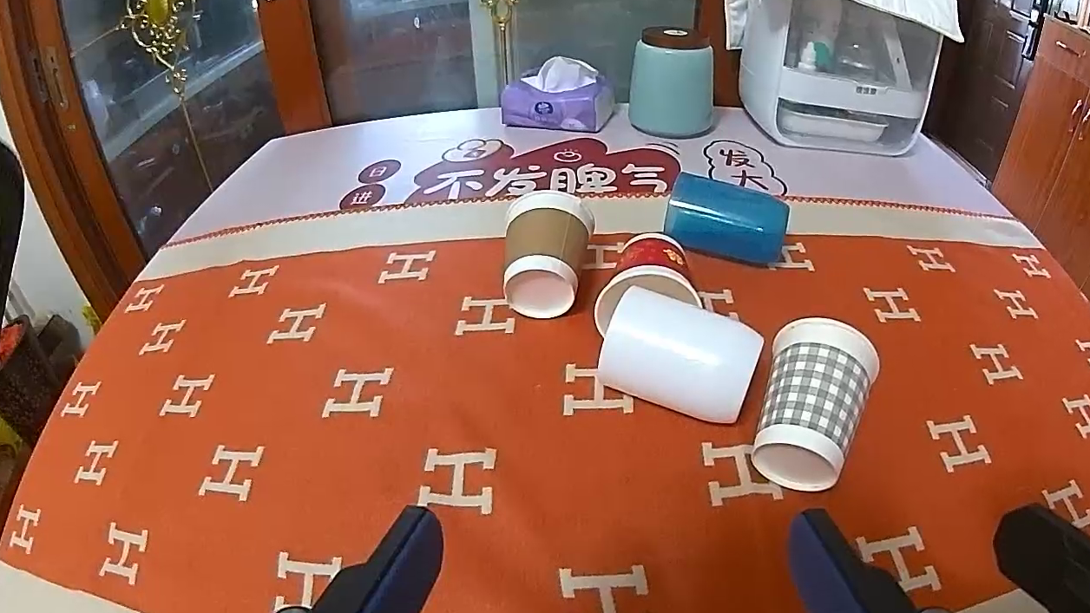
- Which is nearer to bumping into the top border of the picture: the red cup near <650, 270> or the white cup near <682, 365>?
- The red cup
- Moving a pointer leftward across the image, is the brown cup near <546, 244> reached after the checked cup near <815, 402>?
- Yes
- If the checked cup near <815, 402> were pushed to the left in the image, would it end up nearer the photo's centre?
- Yes
